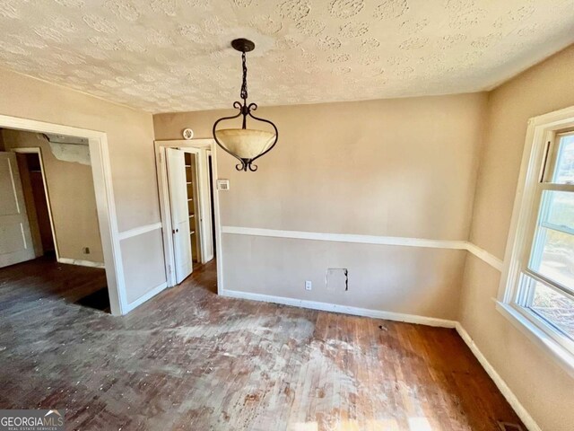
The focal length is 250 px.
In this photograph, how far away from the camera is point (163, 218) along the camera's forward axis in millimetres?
3469

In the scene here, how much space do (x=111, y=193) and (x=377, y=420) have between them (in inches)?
126

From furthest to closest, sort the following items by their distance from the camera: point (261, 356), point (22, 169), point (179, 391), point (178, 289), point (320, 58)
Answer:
1. point (22, 169)
2. point (178, 289)
3. point (261, 356)
4. point (179, 391)
5. point (320, 58)

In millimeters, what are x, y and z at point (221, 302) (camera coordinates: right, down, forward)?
(-851, 1133, 3270)

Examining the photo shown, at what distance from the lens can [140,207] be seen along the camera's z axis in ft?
10.3

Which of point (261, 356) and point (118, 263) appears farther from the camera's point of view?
point (118, 263)

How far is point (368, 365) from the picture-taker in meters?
2.21

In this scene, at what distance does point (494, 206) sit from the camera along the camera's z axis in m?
2.14

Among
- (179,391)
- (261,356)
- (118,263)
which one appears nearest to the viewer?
(179,391)

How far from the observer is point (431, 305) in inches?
107

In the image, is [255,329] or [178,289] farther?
[178,289]

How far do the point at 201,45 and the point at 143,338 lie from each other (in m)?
2.67

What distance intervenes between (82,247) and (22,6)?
4.53 metres

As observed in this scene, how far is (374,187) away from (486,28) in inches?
60.6

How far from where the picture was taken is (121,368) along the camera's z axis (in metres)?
2.15

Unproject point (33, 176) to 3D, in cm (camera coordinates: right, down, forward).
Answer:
(-488, -75, 481)

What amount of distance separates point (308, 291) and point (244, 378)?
1.27 meters

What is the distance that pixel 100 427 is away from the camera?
166cm

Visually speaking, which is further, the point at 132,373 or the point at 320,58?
the point at 132,373

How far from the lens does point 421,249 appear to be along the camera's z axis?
2645 millimetres

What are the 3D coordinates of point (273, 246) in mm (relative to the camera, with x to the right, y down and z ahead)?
(-162, 386, 3115)

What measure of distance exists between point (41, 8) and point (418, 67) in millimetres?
2134

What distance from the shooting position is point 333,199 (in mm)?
2812
